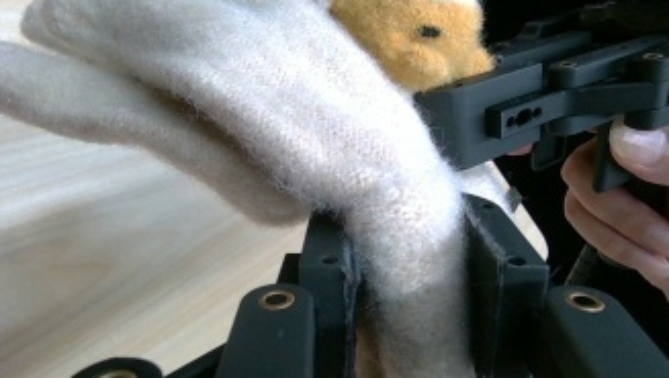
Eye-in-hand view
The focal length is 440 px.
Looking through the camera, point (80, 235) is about 0.235m away.
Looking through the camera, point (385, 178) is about 0.085m away.
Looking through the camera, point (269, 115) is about 0.085m away.
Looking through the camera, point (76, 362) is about 0.208m away.
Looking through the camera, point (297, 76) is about 0.086m away.
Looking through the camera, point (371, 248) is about 0.085m away.
